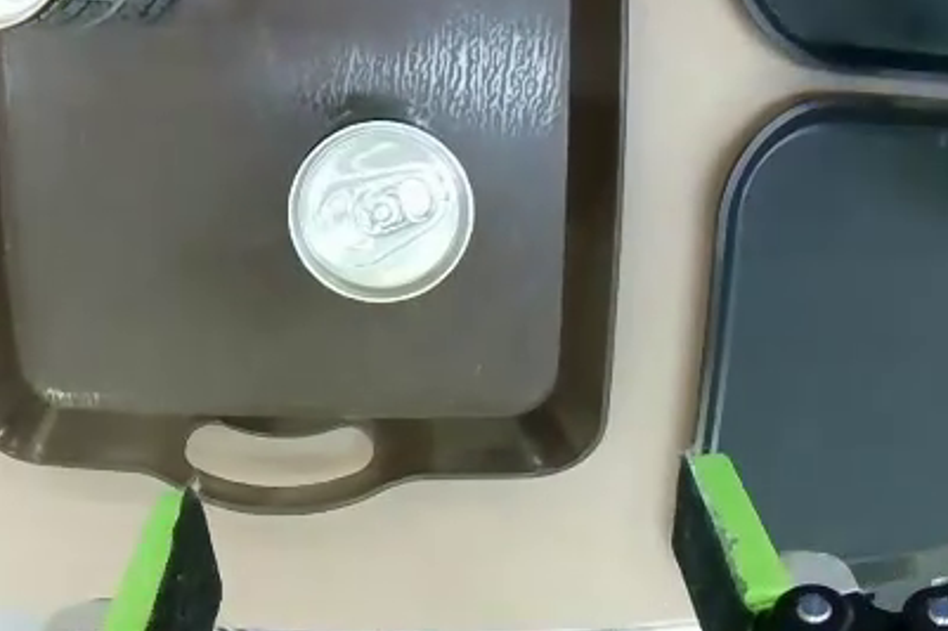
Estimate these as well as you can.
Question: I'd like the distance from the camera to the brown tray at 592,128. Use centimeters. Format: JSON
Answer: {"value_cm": 34.6}

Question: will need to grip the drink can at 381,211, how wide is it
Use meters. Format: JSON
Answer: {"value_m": 0.051}

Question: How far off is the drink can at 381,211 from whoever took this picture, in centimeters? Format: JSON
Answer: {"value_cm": 23.5}

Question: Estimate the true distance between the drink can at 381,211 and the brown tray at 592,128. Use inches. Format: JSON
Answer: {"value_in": 5.7}

